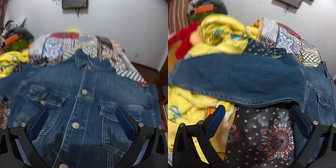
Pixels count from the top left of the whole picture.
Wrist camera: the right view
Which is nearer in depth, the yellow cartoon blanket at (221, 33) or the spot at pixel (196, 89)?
the spot at pixel (196, 89)
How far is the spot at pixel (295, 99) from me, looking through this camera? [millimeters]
around 160 mm
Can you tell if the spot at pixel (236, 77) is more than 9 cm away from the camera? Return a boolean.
true
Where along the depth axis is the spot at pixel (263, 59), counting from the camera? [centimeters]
around 22.5 cm
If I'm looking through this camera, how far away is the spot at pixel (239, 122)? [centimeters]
around 14.9 cm
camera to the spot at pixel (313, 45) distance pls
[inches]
around 40.8 in
